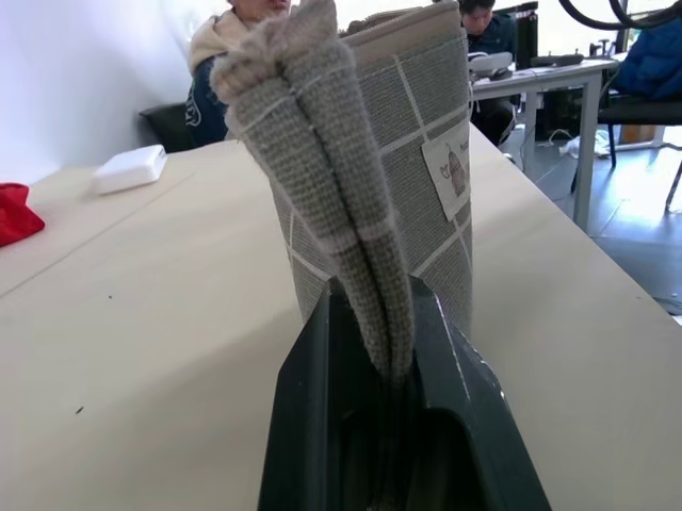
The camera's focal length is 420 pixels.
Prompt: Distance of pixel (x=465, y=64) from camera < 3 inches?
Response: No.

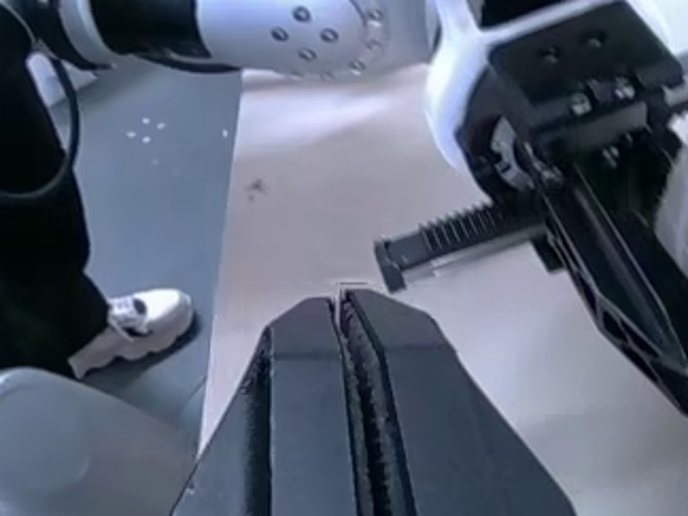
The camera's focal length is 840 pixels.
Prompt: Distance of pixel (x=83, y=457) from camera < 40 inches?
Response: Yes.

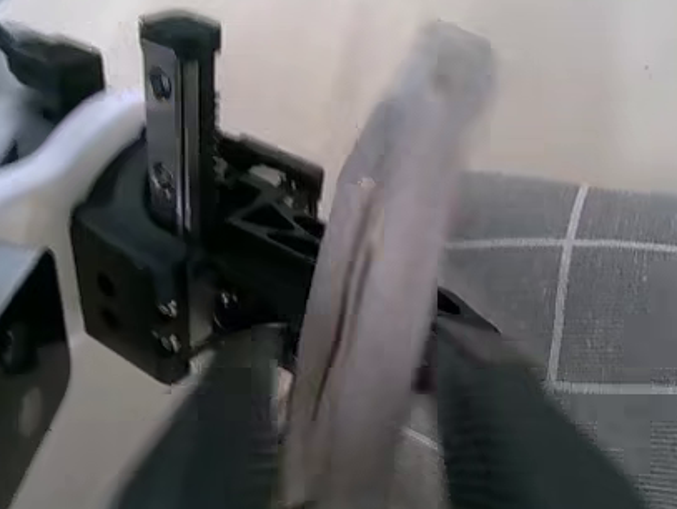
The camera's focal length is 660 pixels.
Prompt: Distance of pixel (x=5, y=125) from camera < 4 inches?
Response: No.

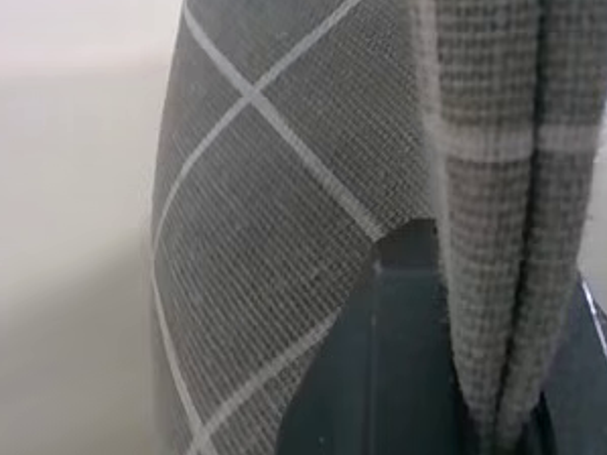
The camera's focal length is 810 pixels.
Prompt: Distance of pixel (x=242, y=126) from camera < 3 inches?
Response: No.

